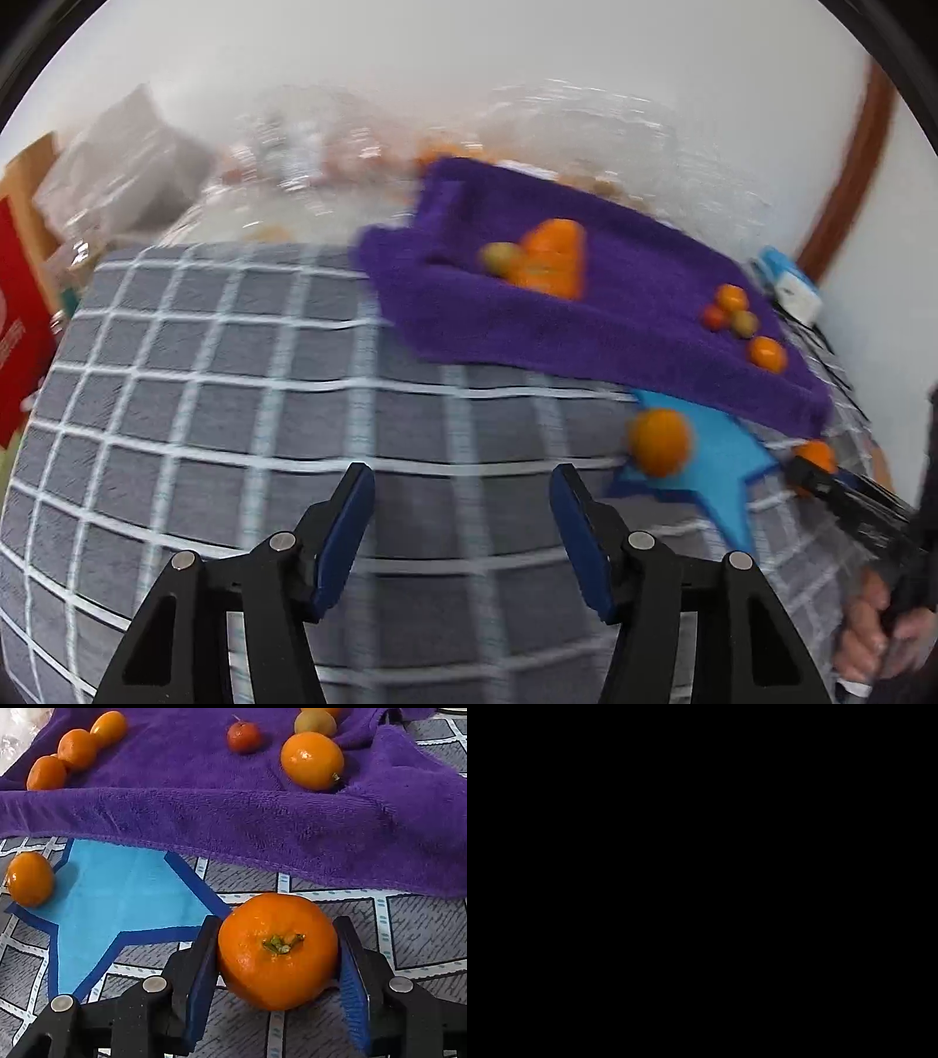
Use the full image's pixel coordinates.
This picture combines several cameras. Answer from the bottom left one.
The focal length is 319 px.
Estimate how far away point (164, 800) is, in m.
0.142
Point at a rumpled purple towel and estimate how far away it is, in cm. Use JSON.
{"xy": [220, 813], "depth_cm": 13.7}
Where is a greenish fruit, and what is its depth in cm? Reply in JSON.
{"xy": [314, 723], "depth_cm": 19.2}
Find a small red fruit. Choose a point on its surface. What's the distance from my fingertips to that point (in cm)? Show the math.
Where the fingertips would meet: pixel (279, 931), depth ≈ 12.9 cm
Small red fruit: pixel (243, 736), depth ≈ 20.3 cm
Forward = object depth − fingertip depth = 20.3 − 12.9 = 7.4 cm
Right of the fingertips ≈ -2.3 cm
Down from the fingertips ≈ -10.8 cm
Distance = √(forward² + right² + down²) = √(7.4² + (-2.3)² + (-10.8)²) = 13.3 cm
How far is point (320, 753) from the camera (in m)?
0.162
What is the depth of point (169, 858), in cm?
16.6
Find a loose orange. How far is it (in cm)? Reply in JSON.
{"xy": [30, 878], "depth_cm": 14.4}
